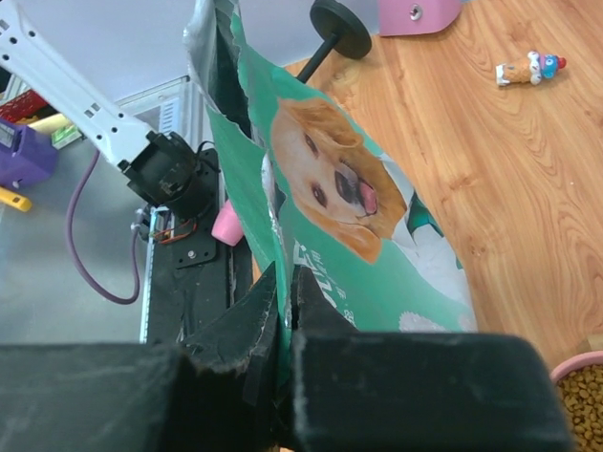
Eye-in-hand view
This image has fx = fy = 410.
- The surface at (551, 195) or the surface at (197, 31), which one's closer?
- The surface at (197, 31).
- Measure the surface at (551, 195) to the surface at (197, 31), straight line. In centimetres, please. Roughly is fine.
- 45 cm.
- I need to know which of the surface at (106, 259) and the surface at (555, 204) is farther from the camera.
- The surface at (106, 259).
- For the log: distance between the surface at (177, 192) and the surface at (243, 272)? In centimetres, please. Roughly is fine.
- 14 cm.
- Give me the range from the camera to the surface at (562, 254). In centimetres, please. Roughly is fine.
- 43 cm.
